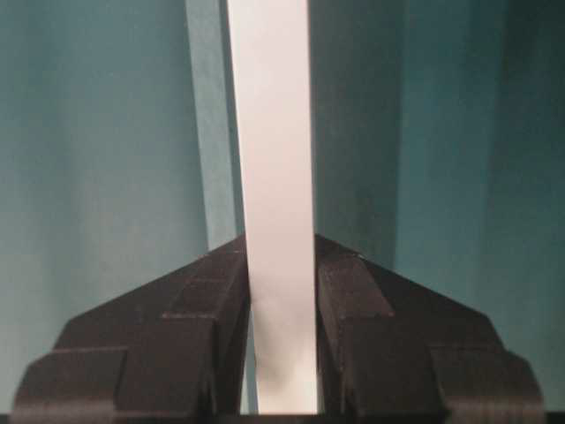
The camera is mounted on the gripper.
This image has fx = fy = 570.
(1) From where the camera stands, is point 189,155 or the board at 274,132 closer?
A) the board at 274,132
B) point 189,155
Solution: A
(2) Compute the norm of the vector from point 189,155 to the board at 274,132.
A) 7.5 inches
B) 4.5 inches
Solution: B
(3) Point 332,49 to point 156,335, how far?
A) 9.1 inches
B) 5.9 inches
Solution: B
